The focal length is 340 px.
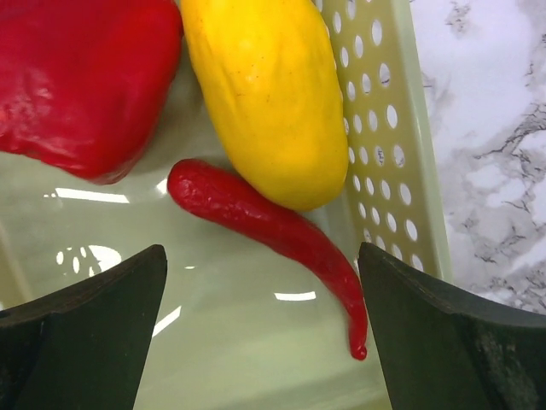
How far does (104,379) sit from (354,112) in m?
0.136

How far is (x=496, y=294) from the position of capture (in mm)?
223

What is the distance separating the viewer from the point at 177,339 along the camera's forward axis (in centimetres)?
19.9

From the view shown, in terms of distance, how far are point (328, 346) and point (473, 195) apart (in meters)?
0.132

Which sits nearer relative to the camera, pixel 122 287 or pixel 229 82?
pixel 122 287

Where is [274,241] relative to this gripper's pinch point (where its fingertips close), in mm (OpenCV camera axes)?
(6, -3, 15)

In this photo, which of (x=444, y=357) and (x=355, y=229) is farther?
(x=355, y=229)

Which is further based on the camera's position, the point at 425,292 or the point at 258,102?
the point at 258,102

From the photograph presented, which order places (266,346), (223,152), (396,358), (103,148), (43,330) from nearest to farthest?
(43,330)
(396,358)
(103,148)
(223,152)
(266,346)

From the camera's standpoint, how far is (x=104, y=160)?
0.124 meters

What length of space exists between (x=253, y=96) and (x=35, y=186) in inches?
5.12

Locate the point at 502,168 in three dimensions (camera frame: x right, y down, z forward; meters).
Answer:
(0.142, -0.024, 0.207)

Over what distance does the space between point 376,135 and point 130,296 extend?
111mm

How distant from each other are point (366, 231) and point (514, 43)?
0.467 feet

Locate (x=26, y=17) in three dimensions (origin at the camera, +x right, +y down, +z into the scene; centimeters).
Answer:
(-8.0, -6.1, 10.6)

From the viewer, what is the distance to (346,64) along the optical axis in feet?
0.474

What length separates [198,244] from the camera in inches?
7.51

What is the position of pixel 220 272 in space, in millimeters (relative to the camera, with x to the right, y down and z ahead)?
(-32, 38, 195)

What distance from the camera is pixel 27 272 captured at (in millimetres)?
181

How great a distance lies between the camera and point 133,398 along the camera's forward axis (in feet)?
0.364

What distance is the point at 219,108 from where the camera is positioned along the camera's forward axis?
0.447 ft

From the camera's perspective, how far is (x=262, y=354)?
0.683 ft

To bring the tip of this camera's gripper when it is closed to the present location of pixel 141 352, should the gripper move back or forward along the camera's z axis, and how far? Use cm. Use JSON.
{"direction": "back", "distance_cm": 3.1}

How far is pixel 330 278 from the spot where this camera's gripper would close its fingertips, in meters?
0.051

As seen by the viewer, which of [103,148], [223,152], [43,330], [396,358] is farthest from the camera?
[223,152]

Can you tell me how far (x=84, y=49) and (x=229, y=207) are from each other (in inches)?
3.21

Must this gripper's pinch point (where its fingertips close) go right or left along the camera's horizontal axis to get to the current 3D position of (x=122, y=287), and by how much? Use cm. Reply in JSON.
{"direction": "left", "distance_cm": 4.1}
